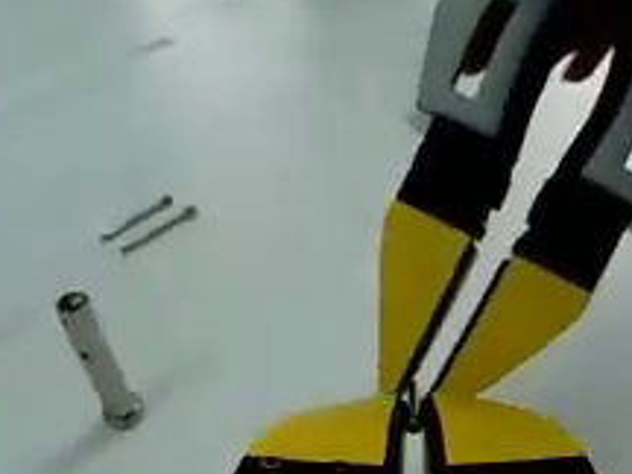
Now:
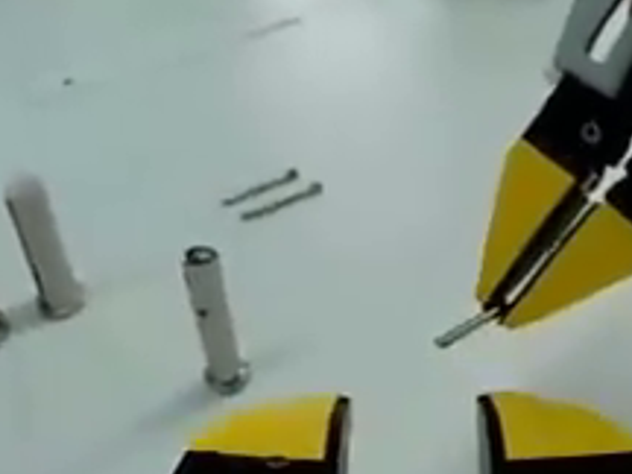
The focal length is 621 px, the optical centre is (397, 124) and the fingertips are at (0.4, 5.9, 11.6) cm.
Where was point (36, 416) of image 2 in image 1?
out of view
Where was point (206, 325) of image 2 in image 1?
[91, 366]
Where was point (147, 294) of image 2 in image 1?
[39, 339]
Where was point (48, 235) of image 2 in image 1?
out of view
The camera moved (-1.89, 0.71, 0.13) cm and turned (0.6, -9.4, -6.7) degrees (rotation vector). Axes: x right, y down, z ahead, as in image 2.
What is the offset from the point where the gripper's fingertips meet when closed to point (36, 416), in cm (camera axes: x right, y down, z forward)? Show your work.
Same point in image 1: out of view, so can't triangulate
Depth ≈ 19.5 cm
Right of the camera ≈ -14.3 cm
Down from the camera ≈ 11.6 cm
Offset = (right, down, depth) - fingertips = (-14.3, 11.6, 19.5) - (0.4, 5.9, 11.6) = (-14.7, 5.7, 7.9) cm
Is that point where the fingertips would close? no
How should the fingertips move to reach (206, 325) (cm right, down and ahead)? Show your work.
Same point in image 1: (91, 366)
Lens distortion: too large to triangulate
Depth ≈ 20.6 cm
Right of the camera ≈ -6.8 cm
Down from the camera ≈ 7.1 cm
Offset = (right, down, depth) - fingertips = (-6.8, 7.1, 20.6) - (0.4, 5.9, 11.6) = (-7.2, 1.2, 9.0) cm
Is that point where the fingertips would close? no
